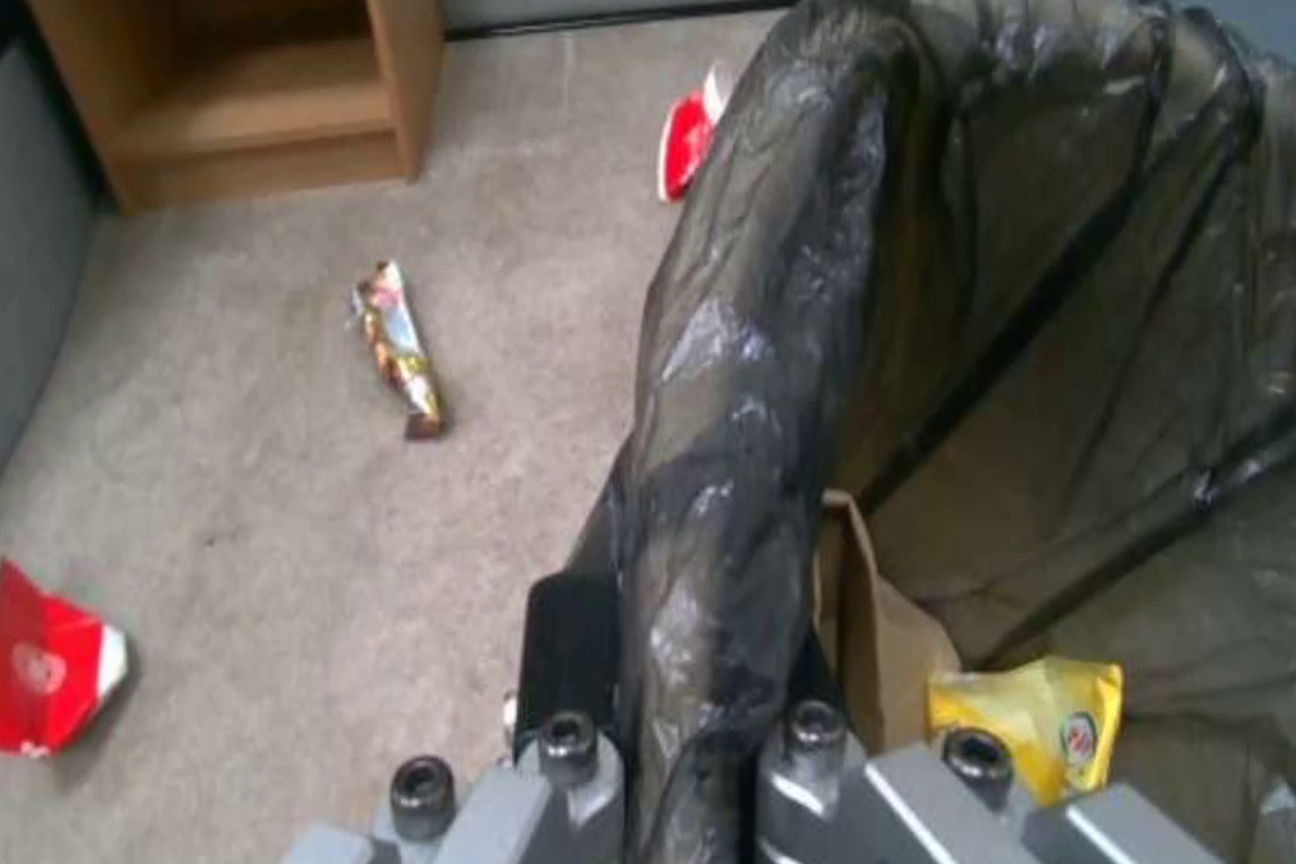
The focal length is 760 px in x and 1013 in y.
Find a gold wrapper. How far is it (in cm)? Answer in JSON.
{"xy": [403, 365], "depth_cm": 74.3}
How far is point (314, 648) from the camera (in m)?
0.625
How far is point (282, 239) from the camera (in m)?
0.928
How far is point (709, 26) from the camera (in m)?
1.112
